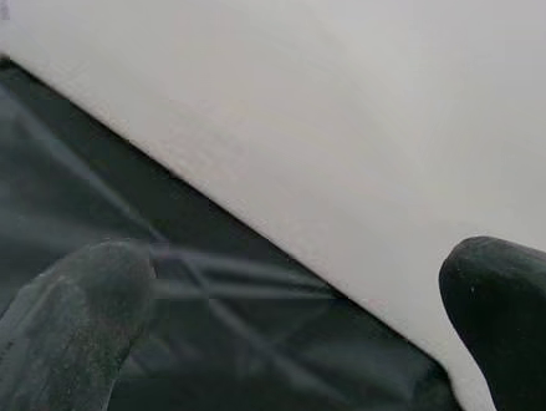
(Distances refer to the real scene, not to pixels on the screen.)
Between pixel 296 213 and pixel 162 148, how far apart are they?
112mm

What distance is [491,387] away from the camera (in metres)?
0.09

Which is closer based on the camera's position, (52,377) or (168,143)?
(52,377)

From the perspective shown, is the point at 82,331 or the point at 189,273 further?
the point at 189,273

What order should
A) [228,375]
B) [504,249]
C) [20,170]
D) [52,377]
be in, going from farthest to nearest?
[20,170], [228,375], [504,249], [52,377]

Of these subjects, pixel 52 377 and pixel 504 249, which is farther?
pixel 504 249

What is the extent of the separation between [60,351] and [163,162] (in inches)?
11.90

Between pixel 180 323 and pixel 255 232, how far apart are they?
0.10 meters

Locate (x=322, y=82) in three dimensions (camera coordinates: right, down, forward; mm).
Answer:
(24, -59, 248)

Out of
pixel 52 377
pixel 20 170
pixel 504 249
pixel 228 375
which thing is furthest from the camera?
pixel 20 170

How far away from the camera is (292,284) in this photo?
32.9cm

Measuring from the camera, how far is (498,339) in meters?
0.08

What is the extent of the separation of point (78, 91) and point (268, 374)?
0.25 meters

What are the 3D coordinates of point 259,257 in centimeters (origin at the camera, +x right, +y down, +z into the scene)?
(-0.9, 3.5, 34.1)

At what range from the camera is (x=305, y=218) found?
298mm

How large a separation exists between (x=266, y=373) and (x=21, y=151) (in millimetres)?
255

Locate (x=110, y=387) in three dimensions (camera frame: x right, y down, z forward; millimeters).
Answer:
(-27, 31, 82)

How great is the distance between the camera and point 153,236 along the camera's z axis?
34.1cm

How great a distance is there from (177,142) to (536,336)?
11.43 inches

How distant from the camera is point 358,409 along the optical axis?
0.27m

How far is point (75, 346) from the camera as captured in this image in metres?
0.07

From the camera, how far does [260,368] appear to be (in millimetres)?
274

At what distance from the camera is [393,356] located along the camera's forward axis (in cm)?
30.0
